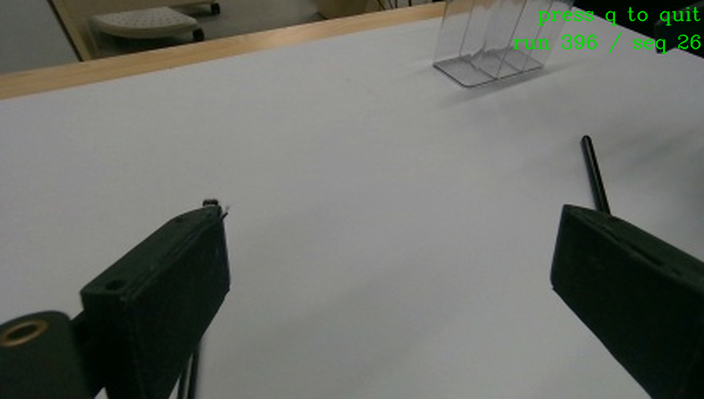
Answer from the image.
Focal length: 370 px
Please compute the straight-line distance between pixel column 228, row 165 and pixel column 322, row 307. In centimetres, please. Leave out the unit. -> 13.7
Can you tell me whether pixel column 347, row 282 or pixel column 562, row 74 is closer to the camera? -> pixel column 347, row 282
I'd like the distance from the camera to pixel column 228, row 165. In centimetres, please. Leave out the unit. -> 27.5
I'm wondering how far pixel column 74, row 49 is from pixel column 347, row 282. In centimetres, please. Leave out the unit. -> 139.6
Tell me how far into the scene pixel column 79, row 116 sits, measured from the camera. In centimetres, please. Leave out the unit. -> 30.4
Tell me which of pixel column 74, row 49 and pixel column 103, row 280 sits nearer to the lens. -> pixel column 103, row 280
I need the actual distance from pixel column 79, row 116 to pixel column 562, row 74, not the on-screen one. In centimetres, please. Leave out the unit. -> 48.4
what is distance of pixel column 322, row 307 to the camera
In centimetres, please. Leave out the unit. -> 20.1
